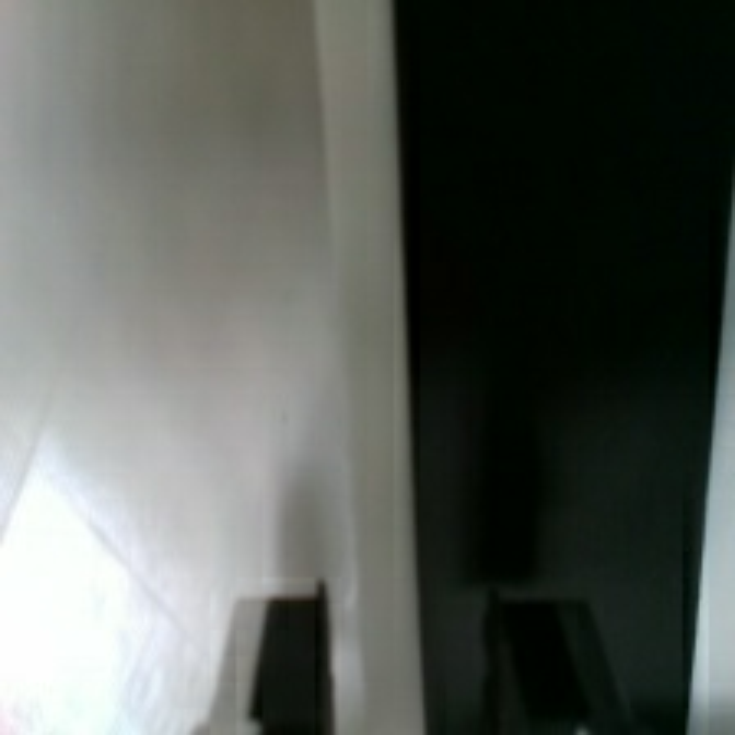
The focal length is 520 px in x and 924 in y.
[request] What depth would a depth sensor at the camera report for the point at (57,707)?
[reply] 9.6 cm
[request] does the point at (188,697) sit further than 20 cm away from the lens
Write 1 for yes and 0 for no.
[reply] 0
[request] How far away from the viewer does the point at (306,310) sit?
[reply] 8.0 cm
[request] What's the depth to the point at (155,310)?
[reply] 8.0 cm
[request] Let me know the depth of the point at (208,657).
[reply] 9.4 cm
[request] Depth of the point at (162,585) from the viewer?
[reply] 9.1 cm
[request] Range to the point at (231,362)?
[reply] 8.2 cm
